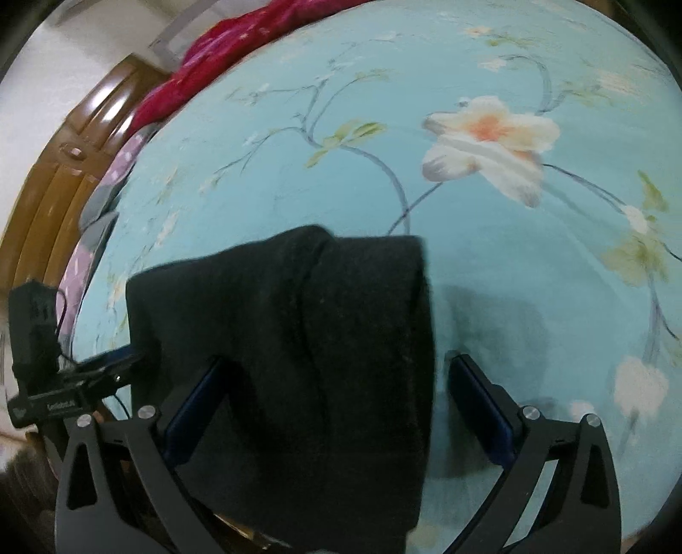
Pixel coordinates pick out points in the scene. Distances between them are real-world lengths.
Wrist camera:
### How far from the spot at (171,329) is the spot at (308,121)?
0.211 metres.

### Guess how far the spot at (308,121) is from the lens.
0.215 metres.

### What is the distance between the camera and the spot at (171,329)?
0.130 metres.

